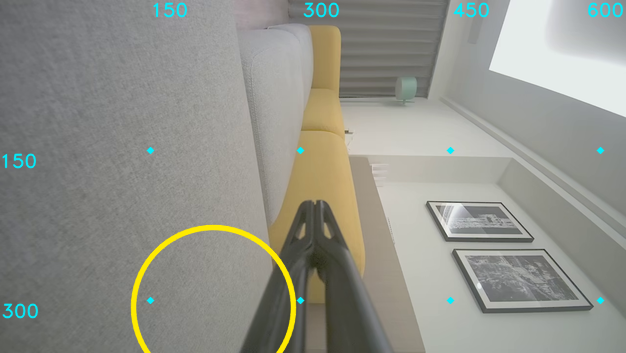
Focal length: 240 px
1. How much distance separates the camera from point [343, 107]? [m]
3.25 metres
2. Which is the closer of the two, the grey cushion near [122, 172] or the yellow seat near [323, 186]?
the grey cushion
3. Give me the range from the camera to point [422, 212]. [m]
1.86 metres
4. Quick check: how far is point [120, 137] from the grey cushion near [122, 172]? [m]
0.02 metres
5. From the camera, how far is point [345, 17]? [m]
3.14 metres
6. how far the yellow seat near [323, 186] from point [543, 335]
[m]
1.29 metres
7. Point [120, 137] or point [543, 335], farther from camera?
point [543, 335]
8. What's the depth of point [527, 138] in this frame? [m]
2.16 metres
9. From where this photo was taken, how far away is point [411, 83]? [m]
3.09 metres
